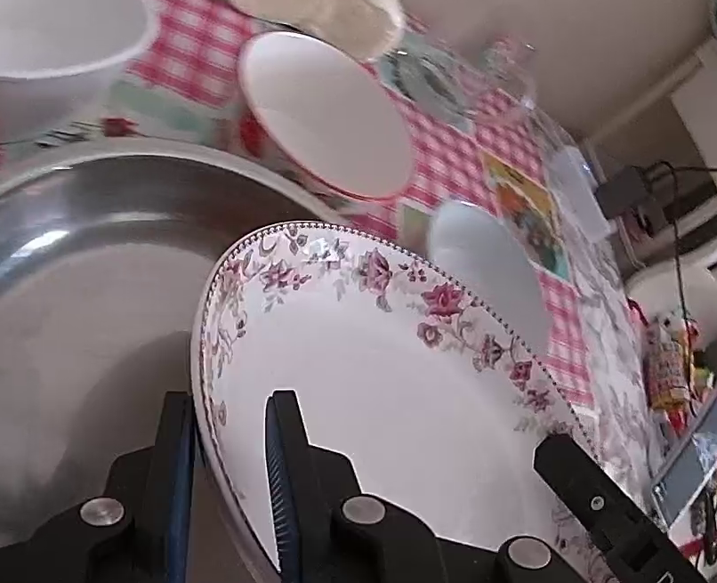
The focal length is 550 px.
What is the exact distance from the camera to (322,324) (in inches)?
8.06

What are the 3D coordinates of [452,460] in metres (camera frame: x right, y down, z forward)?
(0.039, 0.065, 0.205)

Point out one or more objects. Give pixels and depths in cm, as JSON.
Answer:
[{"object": "large steel basin", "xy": [40, 351], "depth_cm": 15.9}, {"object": "red-rimmed bowl", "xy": [329, 114], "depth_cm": 32.2}, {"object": "pale blue bowl", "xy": [488, 261], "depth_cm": 35.6}, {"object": "white square bowl", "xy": [30, 17], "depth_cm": 22.9}]

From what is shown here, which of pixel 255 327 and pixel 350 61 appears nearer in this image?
pixel 255 327

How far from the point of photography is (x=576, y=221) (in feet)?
2.001

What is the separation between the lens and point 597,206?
0.605 meters

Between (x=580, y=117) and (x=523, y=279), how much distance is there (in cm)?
55.1

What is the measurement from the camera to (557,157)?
0.627 metres

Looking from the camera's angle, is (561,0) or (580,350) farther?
(561,0)

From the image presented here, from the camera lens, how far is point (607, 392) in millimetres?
498

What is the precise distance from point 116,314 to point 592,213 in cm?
57.3

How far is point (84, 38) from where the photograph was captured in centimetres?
23.7

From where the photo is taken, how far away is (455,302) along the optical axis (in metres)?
0.239

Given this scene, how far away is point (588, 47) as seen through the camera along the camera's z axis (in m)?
0.664

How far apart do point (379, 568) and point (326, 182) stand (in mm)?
196

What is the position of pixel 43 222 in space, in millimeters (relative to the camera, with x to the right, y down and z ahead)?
(-106, -23, 162)

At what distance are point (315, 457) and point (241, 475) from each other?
2.19 inches

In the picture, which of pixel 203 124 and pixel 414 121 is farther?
pixel 414 121
